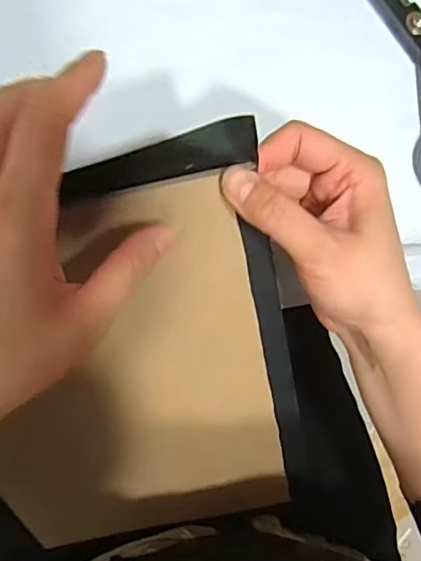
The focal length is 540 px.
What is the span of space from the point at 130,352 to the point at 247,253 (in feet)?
0.323

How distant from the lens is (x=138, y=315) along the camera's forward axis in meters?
0.326

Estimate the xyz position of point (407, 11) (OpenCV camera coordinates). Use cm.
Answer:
(13.7, -18.3, 38.7)

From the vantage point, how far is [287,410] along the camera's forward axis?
1.219 ft

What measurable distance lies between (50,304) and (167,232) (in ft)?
0.222

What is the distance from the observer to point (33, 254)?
8.03 inches

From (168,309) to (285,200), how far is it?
0.342ft

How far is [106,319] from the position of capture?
23.0 centimetres

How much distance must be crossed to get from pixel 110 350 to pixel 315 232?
14.8 centimetres

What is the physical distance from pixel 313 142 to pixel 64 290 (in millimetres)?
146

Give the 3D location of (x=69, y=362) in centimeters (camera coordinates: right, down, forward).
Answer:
(-5.7, 3.4, 22.0)

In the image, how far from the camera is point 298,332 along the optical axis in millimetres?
438

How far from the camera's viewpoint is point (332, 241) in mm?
263

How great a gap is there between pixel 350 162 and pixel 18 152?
157 millimetres

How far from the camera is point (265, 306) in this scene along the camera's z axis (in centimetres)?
32.2

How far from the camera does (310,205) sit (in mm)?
303

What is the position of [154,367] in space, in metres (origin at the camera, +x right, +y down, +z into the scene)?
(-0.035, 0.057, 0.342)

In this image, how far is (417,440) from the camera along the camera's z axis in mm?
321
